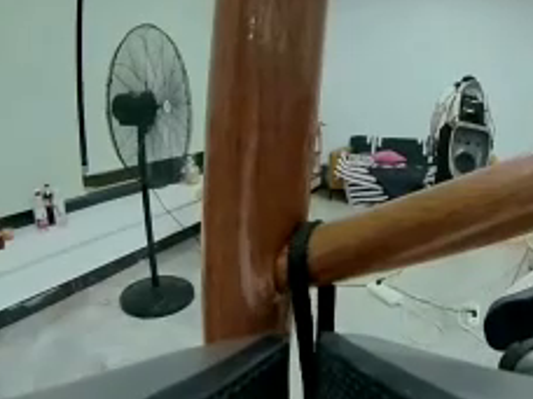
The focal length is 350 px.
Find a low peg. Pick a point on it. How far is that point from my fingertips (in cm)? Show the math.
Where the fingertips would meet: pixel (323, 335), depth ≈ 11.0 cm
Low peg: pixel (471, 206), depth ≈ 8.8 cm
Ahead = object depth - fingertip depth = 8.8 - 11.0 = -2.2 cm
Right of the fingertips ≈ 3.8 cm
Down from the fingertips ≈ -4.5 cm
Distance = √(ahead² + right² + down²) = √((-2.2)² + 3.8² + (-4.5)²) = 6.3 cm
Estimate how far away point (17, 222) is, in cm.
157.1
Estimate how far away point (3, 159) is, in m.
1.470
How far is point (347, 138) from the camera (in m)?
3.902
